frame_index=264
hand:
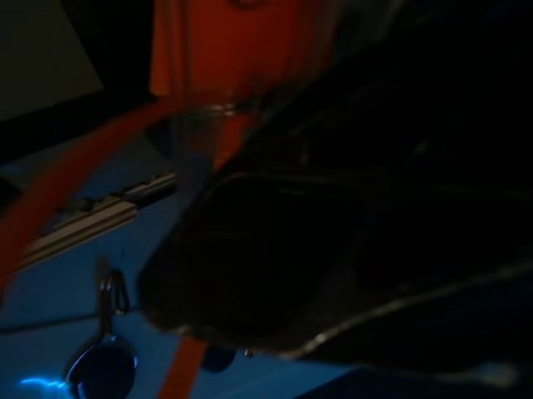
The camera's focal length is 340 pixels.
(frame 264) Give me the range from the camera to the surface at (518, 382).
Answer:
0.099 m
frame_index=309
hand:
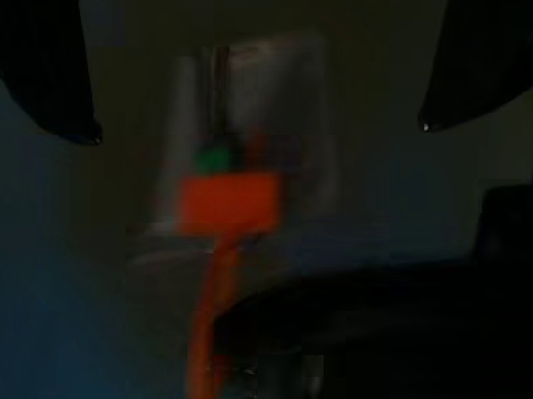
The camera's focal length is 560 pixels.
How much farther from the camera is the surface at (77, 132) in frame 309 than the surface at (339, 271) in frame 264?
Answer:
0.042 m
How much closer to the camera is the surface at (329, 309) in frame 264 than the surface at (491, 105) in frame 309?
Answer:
0.037 m
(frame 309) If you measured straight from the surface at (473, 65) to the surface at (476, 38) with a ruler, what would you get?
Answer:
0.005 m
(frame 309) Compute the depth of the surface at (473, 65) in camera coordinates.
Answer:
0.094 m
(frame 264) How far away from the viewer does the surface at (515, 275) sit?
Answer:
0.096 m
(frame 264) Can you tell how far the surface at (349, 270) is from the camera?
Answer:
0.055 m
